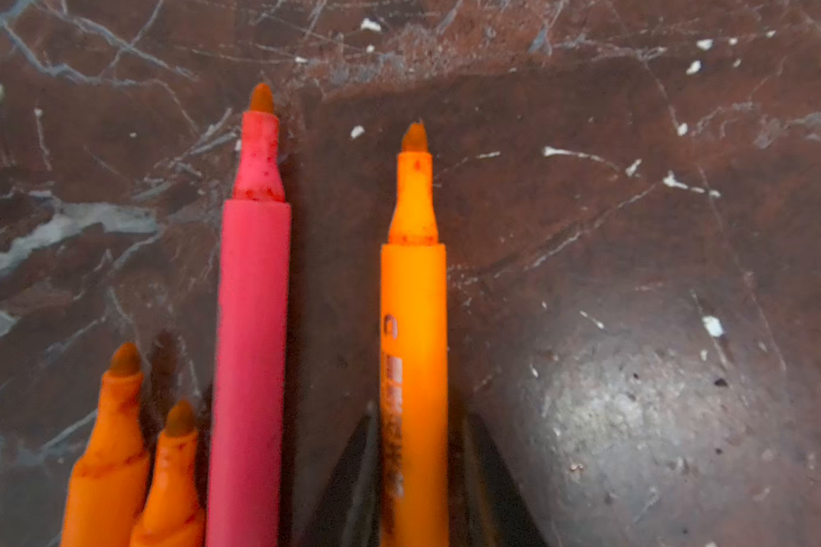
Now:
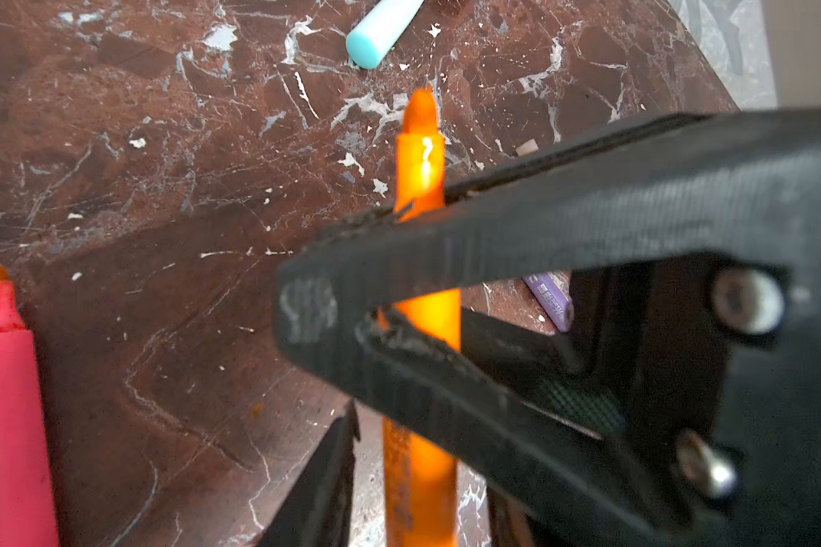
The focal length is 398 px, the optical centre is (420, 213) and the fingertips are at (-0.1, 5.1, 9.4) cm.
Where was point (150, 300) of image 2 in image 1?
[449, 208]
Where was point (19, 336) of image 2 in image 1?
[271, 212]
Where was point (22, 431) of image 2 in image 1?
[254, 363]
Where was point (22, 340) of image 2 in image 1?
[274, 219]
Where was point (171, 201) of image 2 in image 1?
[517, 29]
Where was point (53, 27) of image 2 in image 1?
out of view
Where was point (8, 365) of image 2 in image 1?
[252, 256]
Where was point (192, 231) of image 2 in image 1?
[540, 98]
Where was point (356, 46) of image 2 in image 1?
out of view
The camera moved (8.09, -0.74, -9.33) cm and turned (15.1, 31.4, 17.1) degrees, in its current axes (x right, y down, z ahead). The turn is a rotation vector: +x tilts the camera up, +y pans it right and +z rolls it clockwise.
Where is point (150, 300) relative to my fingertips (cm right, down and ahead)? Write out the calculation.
In image 1: (449, 208)
Lens distortion: small
Without the rotation = (449, 208) rotated by (-15.1, -31.4, -17.1) degrees = (229, 349)
Shift in x = 229 - 150 = 79 px
Pixels from centre = 229 - 420 = -191 px
Depth = (focal length * move right - pixels from centre * move ahead) / shift = (398 * 8.09 - (-191) * (-9.33)) / 79 = (3219.82 - 1782.03) / 79 = 1437.79 / 79 = 18.2 cm
Right of the camera ≈ -12.4 cm
Down from the camera ≈ 3.7 cm
From the fingertips = (right, down, depth) - fingertips = (-12.4, 3.7, 18.2) - (-0.1, 5.1, 9.4) = (-12.3, -1.4, 8.8) cm
Would closing now pinch that exact spot? no
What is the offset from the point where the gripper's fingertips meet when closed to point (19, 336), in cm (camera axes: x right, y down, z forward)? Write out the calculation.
In image 1: (271, 212)
Lens distortion: small
Without the rotation = (271, 212) rotated by (-15.1, -31.4, -17.1) degrees = (-78, 469)
Shift in y = 469 - 336 = 133 px
Pixels from centre = 469 - 213 = 256 px
Depth = (focal length * move down - pixels from centre * move ahead) / shift = (398 * (-0.74) - 256 * (-9.33)) / 133 = (-294.52 - (-2388.48)) / 133 = 2093.96 / 133 = 15.7 cm
Right of the camera ≈ -15.9 cm
Down from the camera ≈ 4.6 cm
From the fingertips = (right, down, depth) - fingertips = (-15.9, 4.6, 15.7) - (-0.1, 5.1, 9.4) = (-15.8, -0.5, 6.3) cm
Would closing now pinch that exact spot? no
